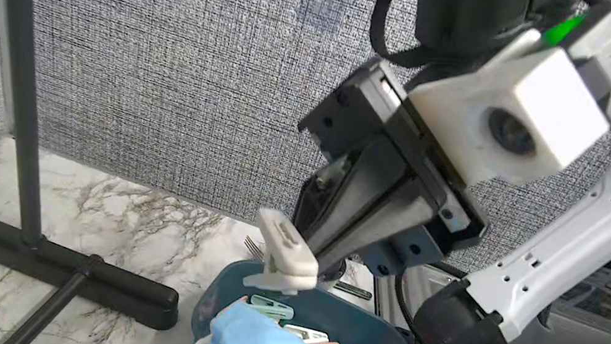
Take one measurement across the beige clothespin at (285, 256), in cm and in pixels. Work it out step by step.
Real size ≈ 2.6 cm
Edges: (278, 291), (292, 224)
Size in the image = √((292 - 278)² + (291 - 224)²) = 68 px
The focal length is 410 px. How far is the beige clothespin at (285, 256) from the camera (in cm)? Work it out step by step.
Distance from the camera = focal length × real size / size in the image = 410 × 2.6 / 68 = 15.7 cm
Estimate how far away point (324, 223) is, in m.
0.176
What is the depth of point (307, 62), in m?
0.665
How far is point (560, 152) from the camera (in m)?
0.122
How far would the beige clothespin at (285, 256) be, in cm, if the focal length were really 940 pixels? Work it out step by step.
Distance from the camera = focal length × real size / size in the image = 940 × 2.6 / 68 = 35.9 cm
